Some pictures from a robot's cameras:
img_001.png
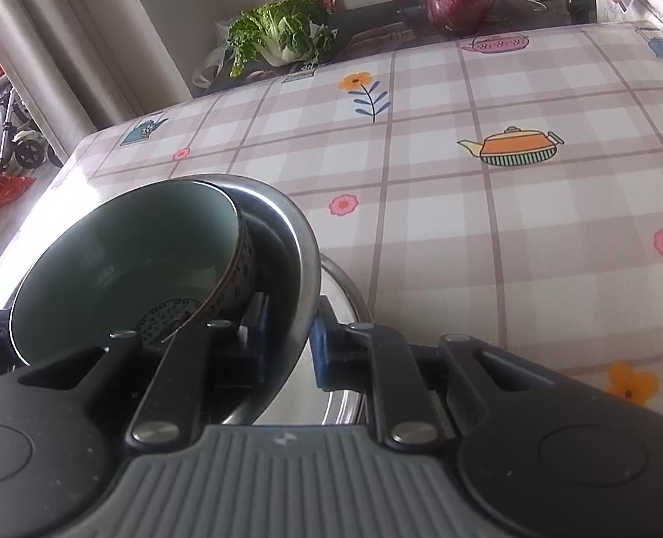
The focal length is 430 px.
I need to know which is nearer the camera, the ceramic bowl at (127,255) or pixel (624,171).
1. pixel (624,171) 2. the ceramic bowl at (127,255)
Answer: 2.
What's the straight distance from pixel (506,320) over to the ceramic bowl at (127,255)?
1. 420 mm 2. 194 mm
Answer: 2.
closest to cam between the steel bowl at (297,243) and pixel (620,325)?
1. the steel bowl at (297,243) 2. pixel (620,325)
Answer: 1.
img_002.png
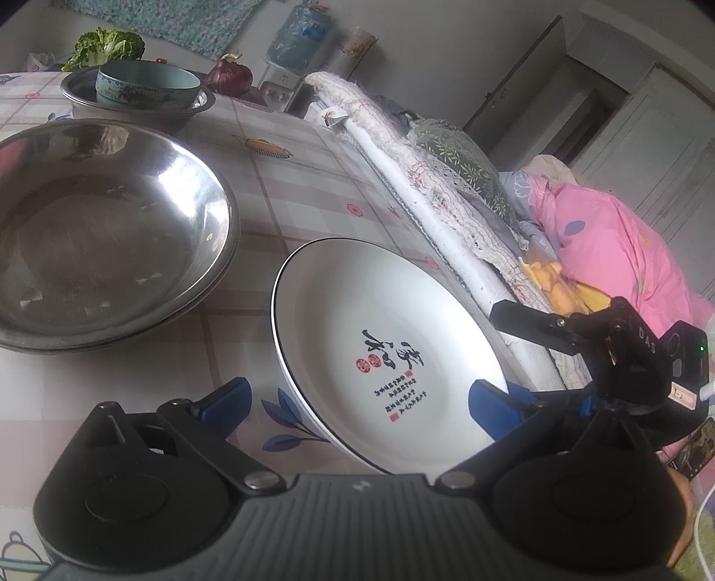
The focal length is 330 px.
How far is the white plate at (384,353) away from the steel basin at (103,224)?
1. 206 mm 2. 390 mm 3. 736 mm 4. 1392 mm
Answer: 1.
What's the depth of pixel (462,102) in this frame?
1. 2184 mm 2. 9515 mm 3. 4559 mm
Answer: 1.
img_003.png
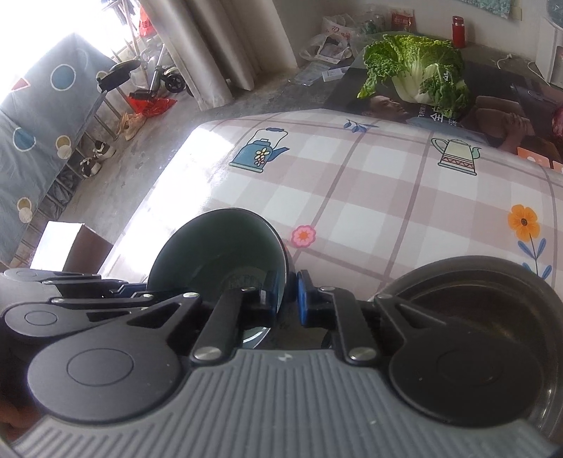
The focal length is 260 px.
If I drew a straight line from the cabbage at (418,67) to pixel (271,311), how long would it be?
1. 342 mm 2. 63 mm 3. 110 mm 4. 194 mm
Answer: 1.
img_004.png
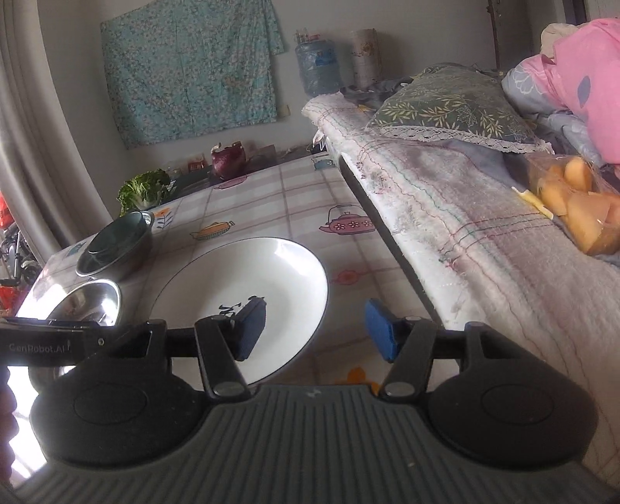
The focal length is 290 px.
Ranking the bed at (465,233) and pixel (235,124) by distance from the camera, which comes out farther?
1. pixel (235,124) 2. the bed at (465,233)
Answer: 1.
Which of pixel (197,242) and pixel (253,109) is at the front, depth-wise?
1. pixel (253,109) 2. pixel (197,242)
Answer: 2.
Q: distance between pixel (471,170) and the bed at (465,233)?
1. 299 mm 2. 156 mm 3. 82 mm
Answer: 2.
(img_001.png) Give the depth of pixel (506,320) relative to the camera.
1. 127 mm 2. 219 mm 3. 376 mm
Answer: 2.
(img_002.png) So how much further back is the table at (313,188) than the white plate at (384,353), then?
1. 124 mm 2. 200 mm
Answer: 1.
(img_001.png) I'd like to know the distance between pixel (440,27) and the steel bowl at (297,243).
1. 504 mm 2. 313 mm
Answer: 1.
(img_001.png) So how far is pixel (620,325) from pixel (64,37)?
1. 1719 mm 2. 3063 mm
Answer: 1.
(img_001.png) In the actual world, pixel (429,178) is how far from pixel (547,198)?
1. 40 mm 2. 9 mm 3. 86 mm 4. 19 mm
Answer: 3.
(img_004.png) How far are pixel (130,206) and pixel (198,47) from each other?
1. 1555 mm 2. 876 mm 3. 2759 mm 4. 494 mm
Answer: 1.
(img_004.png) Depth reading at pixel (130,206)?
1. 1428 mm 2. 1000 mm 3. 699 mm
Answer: 3.
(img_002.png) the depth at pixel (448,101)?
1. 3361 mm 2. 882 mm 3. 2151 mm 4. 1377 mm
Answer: 3.
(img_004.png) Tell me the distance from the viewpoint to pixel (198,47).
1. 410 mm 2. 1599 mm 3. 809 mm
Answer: 2.
